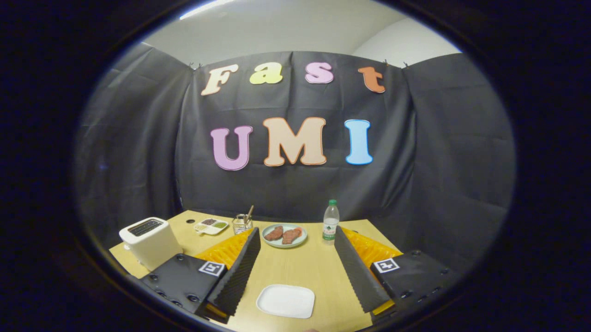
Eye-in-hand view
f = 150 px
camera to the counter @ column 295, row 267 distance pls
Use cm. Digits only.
42.0
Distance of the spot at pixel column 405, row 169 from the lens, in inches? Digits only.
31.3
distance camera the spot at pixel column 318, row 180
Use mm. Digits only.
838
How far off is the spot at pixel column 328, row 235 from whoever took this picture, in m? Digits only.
0.535
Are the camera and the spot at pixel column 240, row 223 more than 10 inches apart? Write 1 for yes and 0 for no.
1
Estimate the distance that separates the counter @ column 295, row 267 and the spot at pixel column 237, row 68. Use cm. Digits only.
136.9
